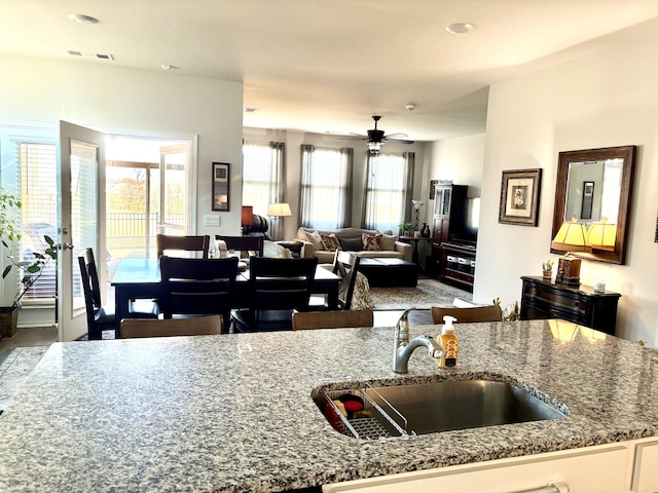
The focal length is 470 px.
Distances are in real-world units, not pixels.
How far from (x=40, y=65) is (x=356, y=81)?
3.16 meters

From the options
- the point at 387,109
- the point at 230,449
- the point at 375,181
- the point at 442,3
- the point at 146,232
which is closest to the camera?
the point at 230,449

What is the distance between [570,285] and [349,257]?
1.80 meters

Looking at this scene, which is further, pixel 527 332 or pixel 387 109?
pixel 387 109

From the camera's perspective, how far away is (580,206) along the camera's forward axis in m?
3.99

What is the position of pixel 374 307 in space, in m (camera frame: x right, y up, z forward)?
(0.60, -0.80, 6.20)

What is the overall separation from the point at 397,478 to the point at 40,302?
192 inches

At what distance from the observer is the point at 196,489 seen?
897mm

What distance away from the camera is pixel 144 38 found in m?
3.89

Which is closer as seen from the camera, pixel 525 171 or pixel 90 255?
pixel 90 255

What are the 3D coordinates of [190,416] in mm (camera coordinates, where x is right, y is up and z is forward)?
(-345, -425, 1180)

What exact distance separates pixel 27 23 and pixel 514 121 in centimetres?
434

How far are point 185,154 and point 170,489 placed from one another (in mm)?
4783

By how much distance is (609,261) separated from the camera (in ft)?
12.0

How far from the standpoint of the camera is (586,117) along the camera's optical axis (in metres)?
3.93

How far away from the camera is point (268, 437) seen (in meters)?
1.09

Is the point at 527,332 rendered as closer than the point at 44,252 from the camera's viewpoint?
Yes

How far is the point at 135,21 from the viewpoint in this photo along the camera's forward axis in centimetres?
352

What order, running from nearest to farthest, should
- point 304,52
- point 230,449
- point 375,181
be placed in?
point 230,449, point 304,52, point 375,181

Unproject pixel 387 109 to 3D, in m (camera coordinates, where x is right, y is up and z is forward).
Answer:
(0.82, 1.93, 6.66)

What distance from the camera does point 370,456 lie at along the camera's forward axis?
3.42ft

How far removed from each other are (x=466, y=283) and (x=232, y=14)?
232 inches

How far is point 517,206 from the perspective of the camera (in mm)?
4676
